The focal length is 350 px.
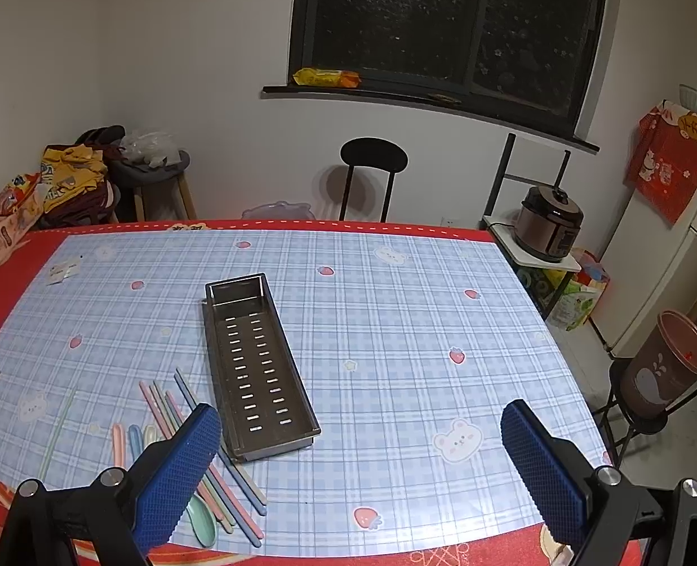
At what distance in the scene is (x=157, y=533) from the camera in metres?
0.06

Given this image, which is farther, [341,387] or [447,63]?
[447,63]

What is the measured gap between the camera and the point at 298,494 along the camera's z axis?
0.32m

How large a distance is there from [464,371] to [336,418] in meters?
0.20

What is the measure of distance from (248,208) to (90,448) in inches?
50.84

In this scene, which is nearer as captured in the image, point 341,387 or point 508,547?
point 508,547

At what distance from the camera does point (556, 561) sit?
243mm

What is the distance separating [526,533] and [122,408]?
20.87 inches

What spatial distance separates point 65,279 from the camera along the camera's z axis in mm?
542

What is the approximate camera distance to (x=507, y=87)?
1315mm

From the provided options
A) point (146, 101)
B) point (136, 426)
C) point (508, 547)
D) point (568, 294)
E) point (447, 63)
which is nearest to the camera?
point (508, 547)

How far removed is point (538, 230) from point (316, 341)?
1.16 m

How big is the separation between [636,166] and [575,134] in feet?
1.34

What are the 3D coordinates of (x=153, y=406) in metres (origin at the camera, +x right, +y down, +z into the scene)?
(-0.254, 0.155, 0.377)

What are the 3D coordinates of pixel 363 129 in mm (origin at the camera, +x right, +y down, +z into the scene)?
(56, -623, 1312)

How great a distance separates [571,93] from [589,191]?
0.54m

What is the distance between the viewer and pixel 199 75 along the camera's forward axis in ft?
3.60

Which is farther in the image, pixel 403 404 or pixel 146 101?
pixel 146 101

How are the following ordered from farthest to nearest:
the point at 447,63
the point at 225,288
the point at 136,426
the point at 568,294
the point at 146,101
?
the point at 568,294, the point at 447,63, the point at 146,101, the point at 225,288, the point at 136,426

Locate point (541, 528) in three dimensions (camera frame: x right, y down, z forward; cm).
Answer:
(22.7, 28.7, 28.5)

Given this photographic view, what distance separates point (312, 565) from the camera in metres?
0.26

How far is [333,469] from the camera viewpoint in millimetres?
348

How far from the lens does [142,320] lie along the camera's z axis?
0.49 metres
